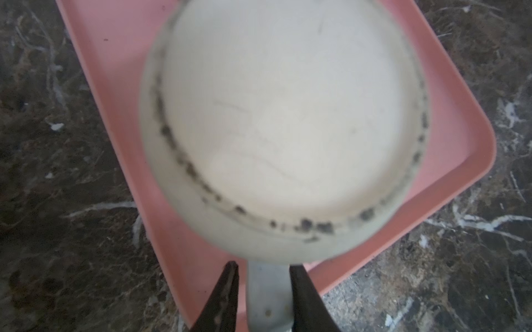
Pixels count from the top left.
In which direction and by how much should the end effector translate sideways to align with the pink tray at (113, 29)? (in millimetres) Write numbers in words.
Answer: Left: one hundred eleven millimetres.
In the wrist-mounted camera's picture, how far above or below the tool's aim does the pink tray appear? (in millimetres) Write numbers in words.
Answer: Up: one hundred eleven millimetres.
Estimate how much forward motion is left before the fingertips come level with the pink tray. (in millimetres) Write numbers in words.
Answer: One hundred eight millimetres.
